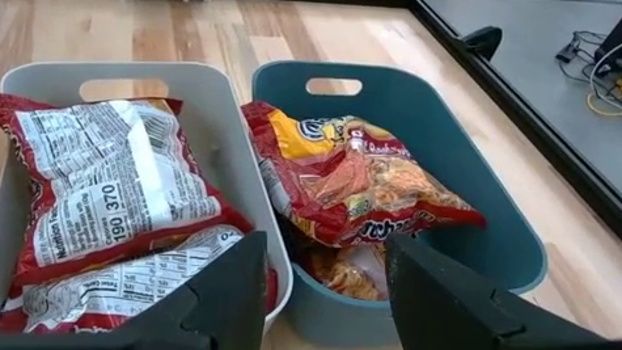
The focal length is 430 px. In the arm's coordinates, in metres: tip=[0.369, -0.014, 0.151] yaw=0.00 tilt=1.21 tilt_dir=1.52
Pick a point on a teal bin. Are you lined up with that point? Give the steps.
Teal bin: at (504, 220)
Spot straight below the gripper: below the picture
Offset right in the picture ≈ 0.137 m
Offset up in the picture ≈ 0.113 m
Picture right, in the arm's axes = (cos(yaw), sin(yaw)) = (cos(0.00), sin(0.00)) = (1.000, 0.000)
Picture up, in the arm's axes = (-sin(yaw), cos(yaw)) = (0.000, 1.000)
Move = offset right × picture right + offset up × picture up = 0.137 × (1.000, 0.000) + 0.113 × (0.000, 1.000) = (0.137, 0.113) m
Target = tip + move = (0.369, -0.014) + (0.137, 0.113) = (0.506, 0.099) m
Distance to move = √(0.137² + 0.113²) = 0.178 m
Lined up (within 0.02 m)? 0.178 ≥ 0.02, so no
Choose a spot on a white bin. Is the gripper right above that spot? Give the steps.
White bin: at (191, 91)
Spot straight below the gripper: below the picture
Offset right in the picture ≈ -0.071 m
Offset up in the picture ≈ 0.212 m
Picture right, in the arm's axes = (cos(yaw), sin(yaw)) = (cos(0.00), sin(0.00)) = (1.000, 0.000)
Picture up, in the arm's axes = (-sin(yaw), cos(yaw)) = (0.000, 1.000)
Move = offset right × picture right + offset up × picture up = -0.071 × (1.000, 0.000) + 0.212 × (0.000, 1.000) = (-0.071, 0.212) m
Target = tip + move = (0.369, -0.014) + (-0.071, 0.212) = (0.298, 0.198) m
Distance to move = √((-0.071)² + 0.212²) = 0.224 m
Lined up (within 0.02 m)? 0.224 ≥ 0.02, so no
